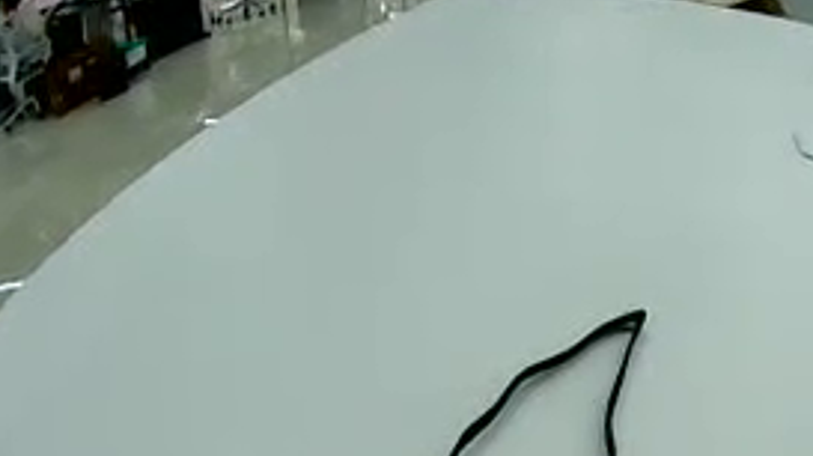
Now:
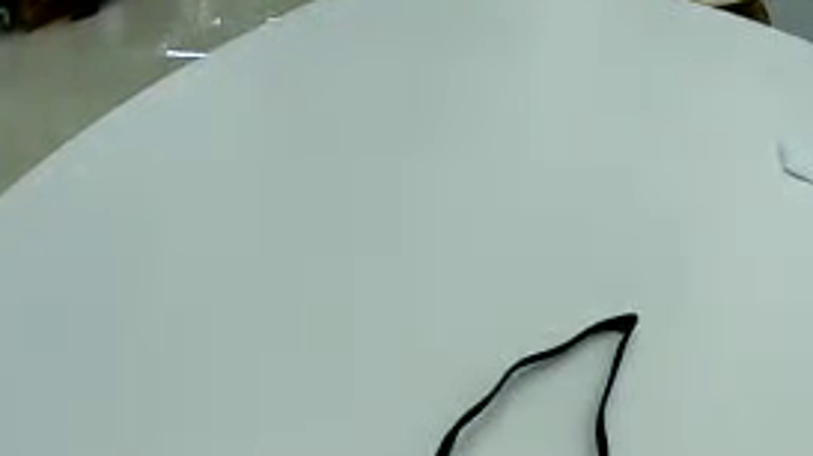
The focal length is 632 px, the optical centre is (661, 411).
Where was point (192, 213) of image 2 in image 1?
[215, 265]
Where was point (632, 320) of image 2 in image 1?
[641, 317]
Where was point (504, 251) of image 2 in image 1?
[515, 267]
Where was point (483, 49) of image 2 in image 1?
[493, 76]
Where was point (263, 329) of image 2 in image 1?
[283, 365]
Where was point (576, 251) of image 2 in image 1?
[587, 259]
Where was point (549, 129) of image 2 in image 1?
[559, 145]
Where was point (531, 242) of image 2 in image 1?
[542, 255]
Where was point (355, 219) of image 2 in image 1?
[369, 253]
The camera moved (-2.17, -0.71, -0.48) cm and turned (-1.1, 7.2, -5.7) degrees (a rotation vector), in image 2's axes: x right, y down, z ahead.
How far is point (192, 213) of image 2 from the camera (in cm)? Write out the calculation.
In image 1: (215, 265)
Lens distortion: too large to triangulate
Depth by eye ≈ 21.1 cm
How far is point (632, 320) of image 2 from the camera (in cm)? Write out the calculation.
In image 1: (641, 317)
Lens distortion: small
Corrected for the turn = (641, 317) rotated by (1.1, -7.2, 5.7) degrees = (571, 298)
Disparity in x = 571 - 632 = -61 px
Pixels from centre = 571 - 661 = -90 px
Depth = (focal length × move right - pixels from centre × move ahead) / disparity = (632 × (-2.17) - (-90) × (-0.48)) / (-61) = (-1371.44 - 43.2) / (-61) = -1414.64 / (-61) = 23.2 cm
